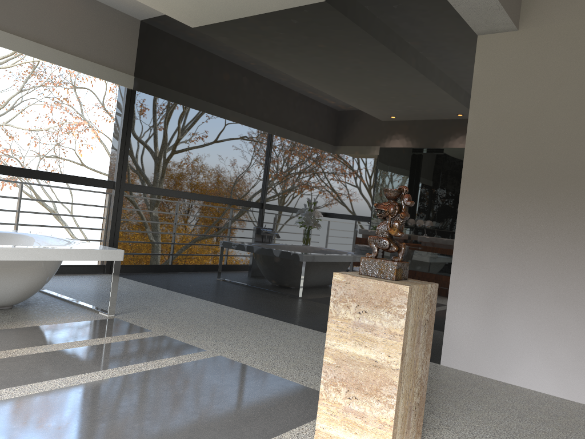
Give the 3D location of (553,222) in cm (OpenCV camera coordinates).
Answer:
(163, 5, 317)

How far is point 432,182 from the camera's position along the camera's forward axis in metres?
3.66

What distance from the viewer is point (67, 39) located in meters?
5.29

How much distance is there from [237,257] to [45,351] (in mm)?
2149

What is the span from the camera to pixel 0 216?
6362 mm

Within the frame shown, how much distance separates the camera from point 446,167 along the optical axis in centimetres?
361

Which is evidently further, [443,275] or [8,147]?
[8,147]

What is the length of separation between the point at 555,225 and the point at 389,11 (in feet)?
6.73

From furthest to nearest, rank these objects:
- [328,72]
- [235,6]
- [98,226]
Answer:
[98,226]
[235,6]
[328,72]

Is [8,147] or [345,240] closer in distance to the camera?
[345,240]

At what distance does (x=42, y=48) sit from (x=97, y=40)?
2.12ft

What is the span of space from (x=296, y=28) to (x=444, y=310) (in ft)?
8.96

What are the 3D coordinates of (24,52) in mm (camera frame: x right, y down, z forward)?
(-2614, -1583, 4948)

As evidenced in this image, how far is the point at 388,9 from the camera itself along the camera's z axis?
3.99m

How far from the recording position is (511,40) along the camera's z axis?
3.41m

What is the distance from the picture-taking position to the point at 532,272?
322cm

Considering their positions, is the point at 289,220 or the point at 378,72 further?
the point at 289,220

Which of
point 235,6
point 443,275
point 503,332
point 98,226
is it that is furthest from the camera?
point 98,226

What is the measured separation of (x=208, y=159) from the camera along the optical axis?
200 inches

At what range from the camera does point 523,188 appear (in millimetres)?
3289

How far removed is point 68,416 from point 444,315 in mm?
2474

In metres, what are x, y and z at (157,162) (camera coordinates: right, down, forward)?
(-1.48, -0.57, 5.56)

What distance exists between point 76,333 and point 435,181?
8.68ft
